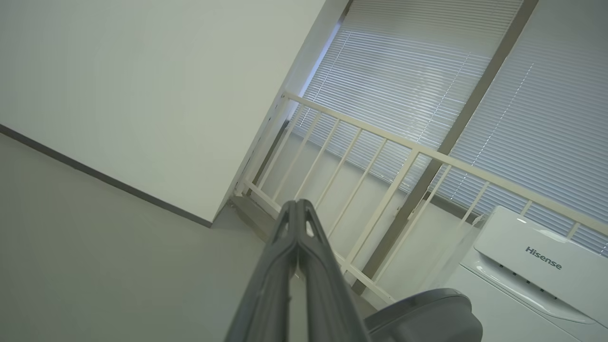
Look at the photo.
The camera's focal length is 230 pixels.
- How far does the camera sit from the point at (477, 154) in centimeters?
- 101.9 centimeters
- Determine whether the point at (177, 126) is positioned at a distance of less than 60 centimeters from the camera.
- no
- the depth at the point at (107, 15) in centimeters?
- 103.3 centimeters
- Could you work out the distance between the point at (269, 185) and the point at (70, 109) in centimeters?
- 111.5 centimeters
